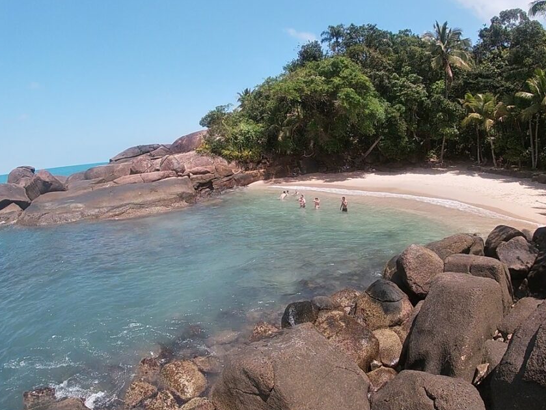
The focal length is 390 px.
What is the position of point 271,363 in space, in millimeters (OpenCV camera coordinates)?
(-14, 2236, 5532)

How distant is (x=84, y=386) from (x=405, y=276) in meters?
8.22

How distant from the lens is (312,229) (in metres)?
20.8

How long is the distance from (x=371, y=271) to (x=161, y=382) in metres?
8.06

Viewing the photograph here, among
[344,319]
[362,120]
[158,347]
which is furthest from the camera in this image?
[362,120]

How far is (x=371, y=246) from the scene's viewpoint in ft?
55.1

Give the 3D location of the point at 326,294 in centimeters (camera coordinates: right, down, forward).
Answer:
(171, 284, 1242)

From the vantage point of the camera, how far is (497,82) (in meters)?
33.0

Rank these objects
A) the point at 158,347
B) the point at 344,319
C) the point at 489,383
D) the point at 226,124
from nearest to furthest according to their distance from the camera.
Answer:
the point at 489,383
the point at 344,319
the point at 158,347
the point at 226,124

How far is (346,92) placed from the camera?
30834 mm

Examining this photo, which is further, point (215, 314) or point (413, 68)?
point (413, 68)

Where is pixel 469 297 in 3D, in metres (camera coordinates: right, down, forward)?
(3.23, 1.52, 6.28)

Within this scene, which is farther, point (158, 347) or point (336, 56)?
point (336, 56)

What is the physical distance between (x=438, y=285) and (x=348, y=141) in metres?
33.1

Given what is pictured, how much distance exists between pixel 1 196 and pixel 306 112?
1023 inches

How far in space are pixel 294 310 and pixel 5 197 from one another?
31.9m

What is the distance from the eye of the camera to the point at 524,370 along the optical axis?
421cm

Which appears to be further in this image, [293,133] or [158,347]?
[293,133]

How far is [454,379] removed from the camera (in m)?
4.83

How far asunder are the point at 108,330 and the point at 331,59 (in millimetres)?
28855

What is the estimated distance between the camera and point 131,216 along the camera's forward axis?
28374mm

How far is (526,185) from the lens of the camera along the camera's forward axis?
24.3 m

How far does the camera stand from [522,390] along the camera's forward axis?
165 inches
